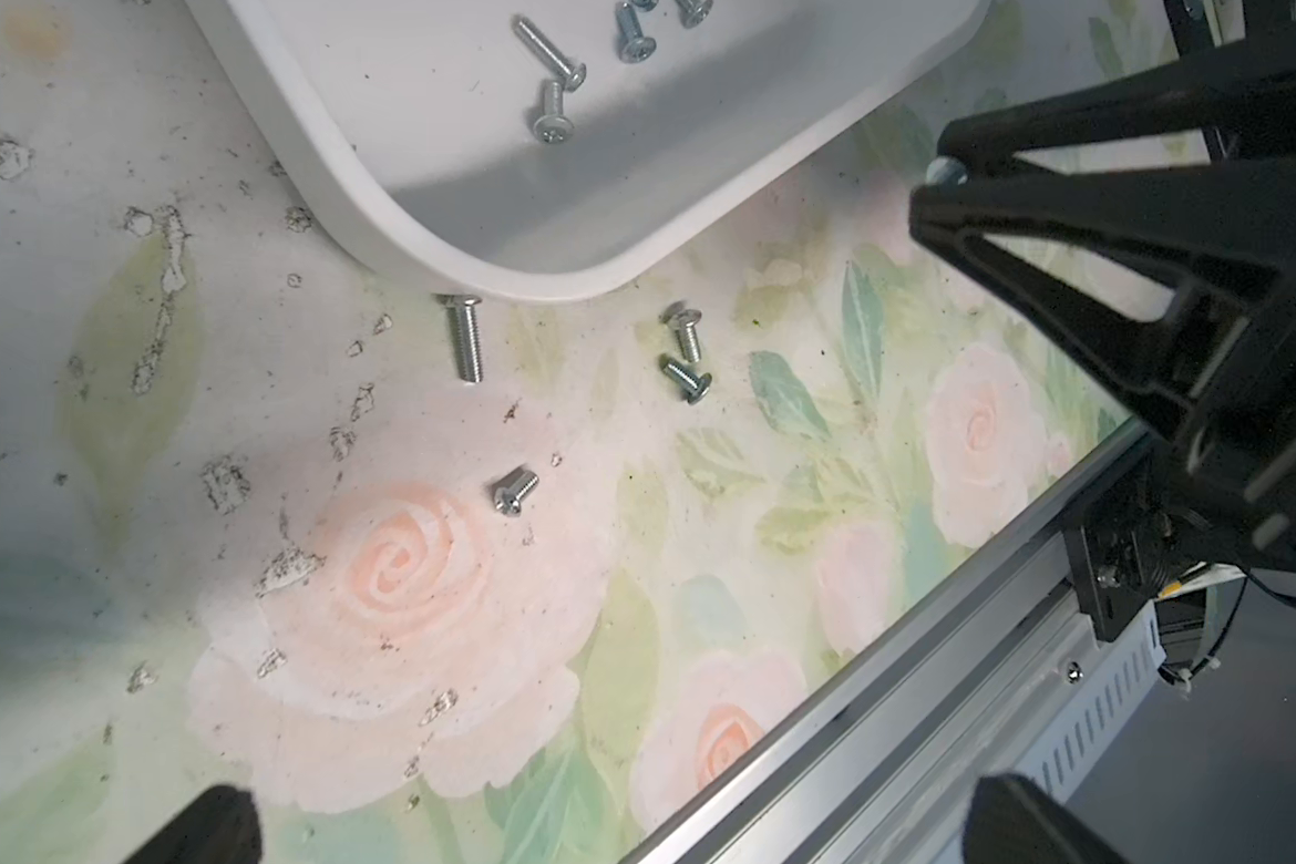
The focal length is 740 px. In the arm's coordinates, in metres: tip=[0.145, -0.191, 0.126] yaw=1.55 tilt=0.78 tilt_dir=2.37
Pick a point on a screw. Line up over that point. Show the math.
Screw: at (562, 64)
Where the gripper would land: (363, 603)
Offset right in the image ≈ 0.053 m
Offset up in the image ≈ 0.144 m
Image right, in the arm's axes = (cos(yaw), sin(yaw)) = (cos(1.55), sin(1.55)) = (0.021, 1.000)
Image up, in the arm's axes = (-sin(yaw), cos(yaw)) = (-1.000, 0.021)
Move = offset right × image right + offset up × image up = 0.053 × (0.021, 1.000) + 0.144 × (-1.000, 0.021) = (-0.143, 0.056) m
New position = tip + move = (0.145, -0.191) + (-0.143, 0.056) = (0.002, -0.135) m
Length of the move = √((-0.143)² + 0.056²) = 0.154 m
Lined up to begin with (within 0.02 m)? 0.154 ≥ 0.02, so no
